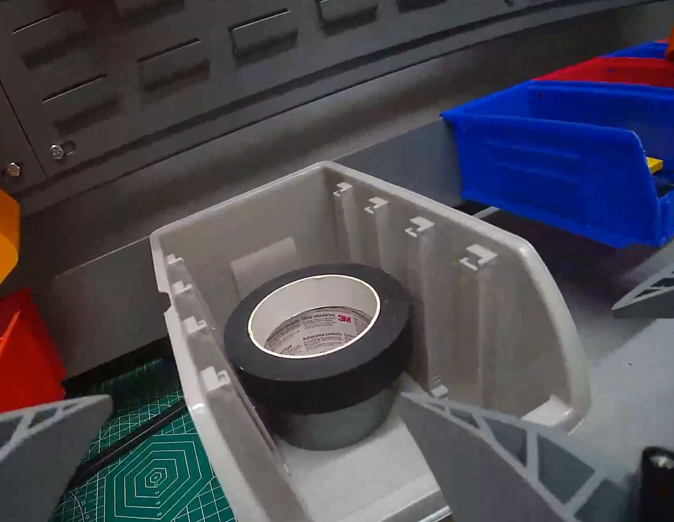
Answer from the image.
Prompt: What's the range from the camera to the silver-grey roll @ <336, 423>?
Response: 23.8 cm

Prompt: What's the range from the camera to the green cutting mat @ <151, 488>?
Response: 28.4 cm

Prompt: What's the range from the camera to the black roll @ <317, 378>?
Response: 21.3 cm

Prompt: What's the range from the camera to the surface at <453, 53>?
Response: 40.3 cm

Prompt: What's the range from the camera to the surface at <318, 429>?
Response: 24.1 cm

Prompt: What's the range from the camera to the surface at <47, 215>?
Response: 29.4 cm

